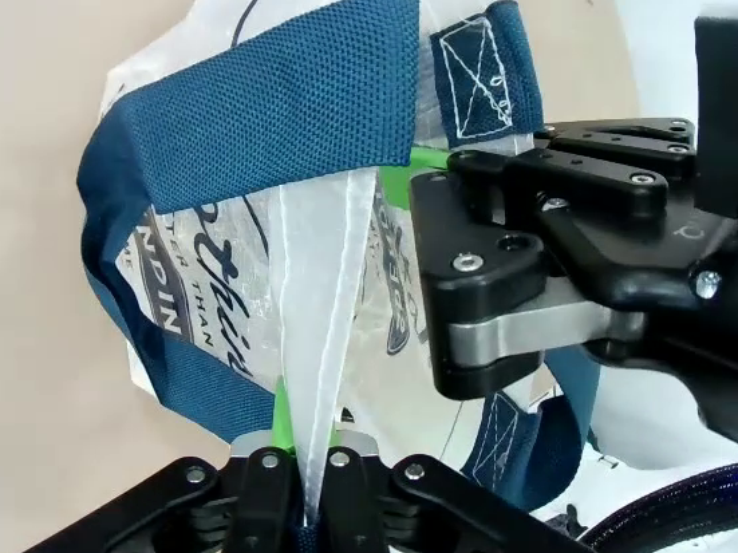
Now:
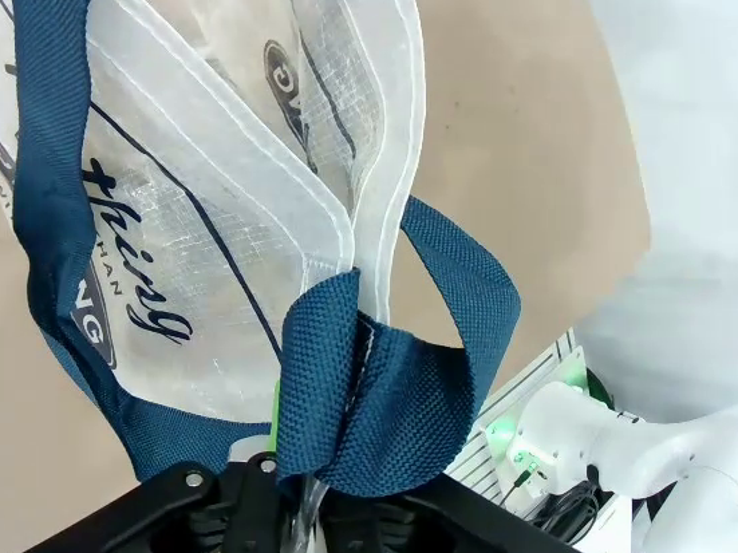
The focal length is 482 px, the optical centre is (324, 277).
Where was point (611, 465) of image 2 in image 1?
[589, 502]
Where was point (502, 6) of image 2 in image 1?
[560, 70]
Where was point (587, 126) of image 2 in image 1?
hidden
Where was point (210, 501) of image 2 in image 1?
on the gripper
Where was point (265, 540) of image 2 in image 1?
on the gripper
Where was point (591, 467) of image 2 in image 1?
[570, 506]
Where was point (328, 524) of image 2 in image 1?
on the gripper
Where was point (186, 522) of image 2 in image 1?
on the gripper
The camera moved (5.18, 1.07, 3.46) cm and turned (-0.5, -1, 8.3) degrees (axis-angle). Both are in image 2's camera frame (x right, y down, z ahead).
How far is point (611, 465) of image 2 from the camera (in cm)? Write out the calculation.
Same point in image 1: (589, 502)
Lens distortion: too large to triangulate
Depth ≈ 53.6 cm
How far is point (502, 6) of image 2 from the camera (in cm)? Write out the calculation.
Same point in image 1: (560, 70)
Lens distortion: too large to triangulate
Depth ≈ 43.8 cm
